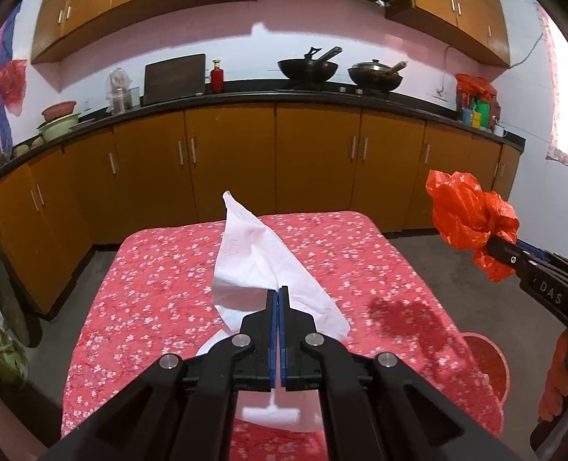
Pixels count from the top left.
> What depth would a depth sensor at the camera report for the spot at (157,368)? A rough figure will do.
~6 cm
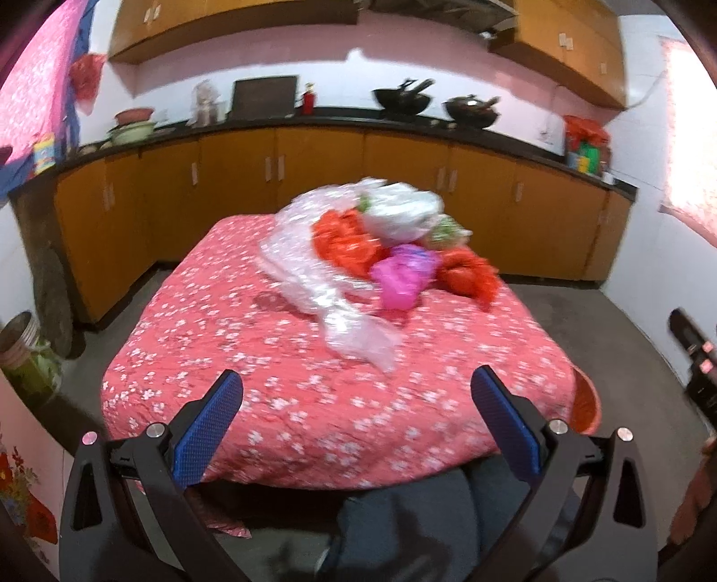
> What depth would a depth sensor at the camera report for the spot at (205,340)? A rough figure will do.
~26 cm
